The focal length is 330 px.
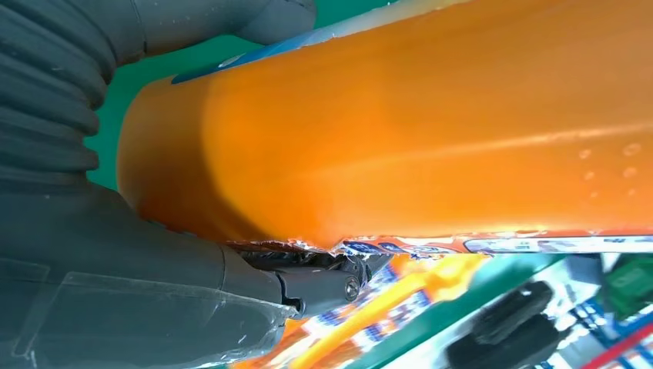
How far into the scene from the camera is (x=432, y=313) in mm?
600

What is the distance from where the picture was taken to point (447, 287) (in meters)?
0.38

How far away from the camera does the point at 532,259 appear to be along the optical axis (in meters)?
0.60

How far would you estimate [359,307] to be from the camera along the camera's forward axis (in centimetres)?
32.6

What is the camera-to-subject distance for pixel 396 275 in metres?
0.32

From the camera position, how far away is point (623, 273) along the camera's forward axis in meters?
1.93
